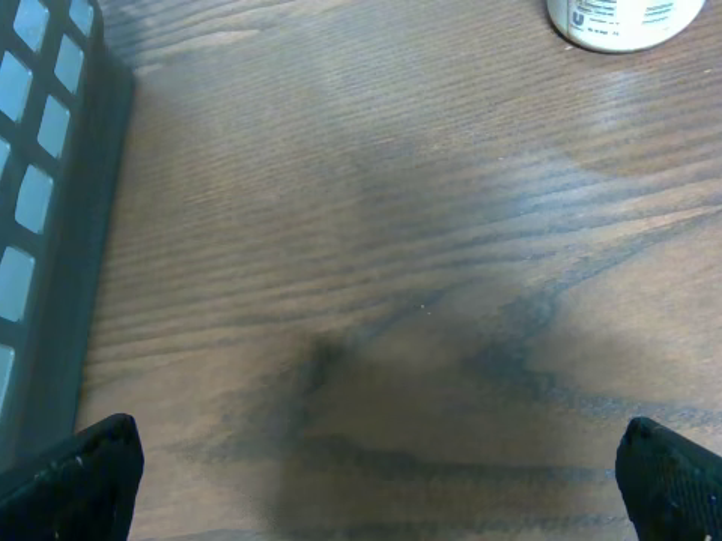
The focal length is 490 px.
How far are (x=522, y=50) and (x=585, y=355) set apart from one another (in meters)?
0.15

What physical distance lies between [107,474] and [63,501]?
0.01 m

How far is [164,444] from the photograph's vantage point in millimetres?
198

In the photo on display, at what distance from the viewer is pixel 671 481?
7.6cm

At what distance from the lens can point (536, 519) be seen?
0.16 meters

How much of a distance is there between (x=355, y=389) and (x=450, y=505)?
0.05 metres

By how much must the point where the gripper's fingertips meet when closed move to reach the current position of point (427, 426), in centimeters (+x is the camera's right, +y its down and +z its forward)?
(2.2, 2.2, 8.0)

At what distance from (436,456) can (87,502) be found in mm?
118

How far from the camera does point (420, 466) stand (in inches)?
6.73

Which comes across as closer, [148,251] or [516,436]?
[516,436]

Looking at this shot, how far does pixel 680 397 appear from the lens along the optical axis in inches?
6.22

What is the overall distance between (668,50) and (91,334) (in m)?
0.29

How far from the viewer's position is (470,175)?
209 mm

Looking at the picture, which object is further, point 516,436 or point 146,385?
point 146,385

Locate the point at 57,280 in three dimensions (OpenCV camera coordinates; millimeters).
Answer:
(-128, 4, 210)

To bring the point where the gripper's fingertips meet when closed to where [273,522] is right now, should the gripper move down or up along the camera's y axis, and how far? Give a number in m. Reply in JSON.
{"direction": "down", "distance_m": 0.057}

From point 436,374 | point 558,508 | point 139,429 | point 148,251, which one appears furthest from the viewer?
point 148,251

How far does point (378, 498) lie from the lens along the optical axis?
0.560 ft

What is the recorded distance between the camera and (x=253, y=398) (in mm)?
196

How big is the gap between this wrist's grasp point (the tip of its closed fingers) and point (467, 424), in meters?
0.09

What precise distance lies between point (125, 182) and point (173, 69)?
7.5 centimetres

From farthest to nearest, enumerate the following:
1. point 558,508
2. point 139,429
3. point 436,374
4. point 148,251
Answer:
point 148,251 → point 139,429 → point 436,374 → point 558,508

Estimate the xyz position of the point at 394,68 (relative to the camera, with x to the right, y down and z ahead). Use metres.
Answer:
(0.017, -0.101, 0.242)

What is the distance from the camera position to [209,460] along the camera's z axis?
19.1 cm

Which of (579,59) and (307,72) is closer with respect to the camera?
(579,59)

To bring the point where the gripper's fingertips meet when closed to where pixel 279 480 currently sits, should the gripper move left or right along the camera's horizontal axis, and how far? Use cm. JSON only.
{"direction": "left", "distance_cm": 3.3}

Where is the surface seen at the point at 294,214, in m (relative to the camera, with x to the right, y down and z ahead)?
(-0.030, -0.026, 0.224)
